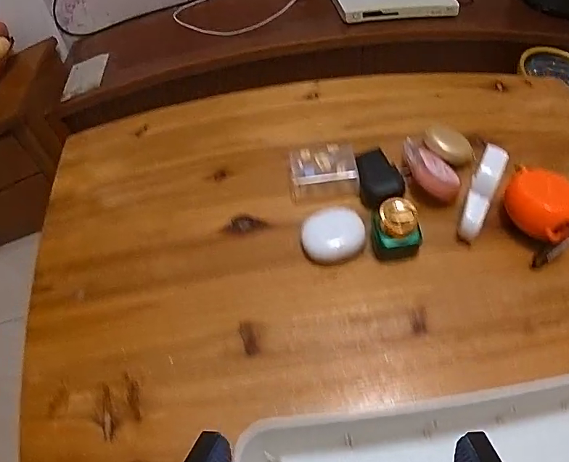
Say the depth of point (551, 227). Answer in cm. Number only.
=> 32.7
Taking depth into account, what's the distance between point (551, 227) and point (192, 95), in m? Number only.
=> 1.027
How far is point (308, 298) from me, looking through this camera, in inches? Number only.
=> 14.2
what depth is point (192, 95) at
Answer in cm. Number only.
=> 116.3
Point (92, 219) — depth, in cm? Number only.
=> 44.2
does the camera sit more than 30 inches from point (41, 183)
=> yes
